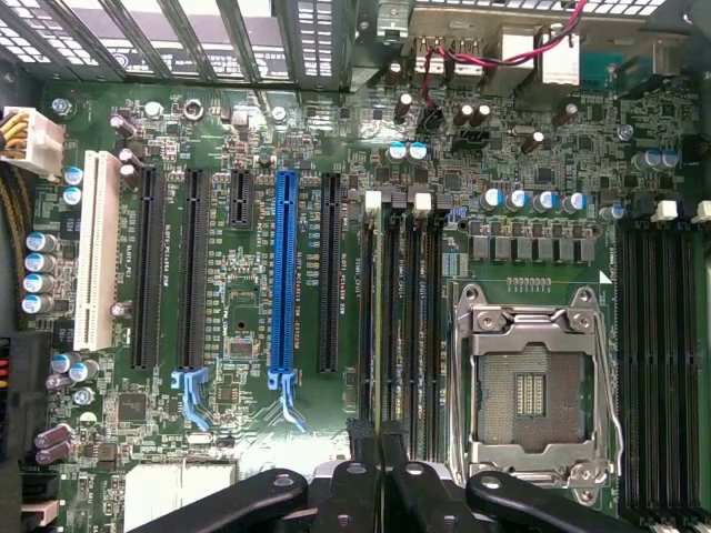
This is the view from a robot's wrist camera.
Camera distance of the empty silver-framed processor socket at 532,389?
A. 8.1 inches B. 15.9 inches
A
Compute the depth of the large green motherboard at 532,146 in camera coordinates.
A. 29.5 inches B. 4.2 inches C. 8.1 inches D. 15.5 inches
C
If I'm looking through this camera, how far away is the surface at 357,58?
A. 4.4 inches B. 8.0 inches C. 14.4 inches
B
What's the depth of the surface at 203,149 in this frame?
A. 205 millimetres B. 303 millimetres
A
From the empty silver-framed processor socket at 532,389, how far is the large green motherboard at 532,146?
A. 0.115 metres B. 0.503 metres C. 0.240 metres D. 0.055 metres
A
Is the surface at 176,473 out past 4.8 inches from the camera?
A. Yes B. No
A
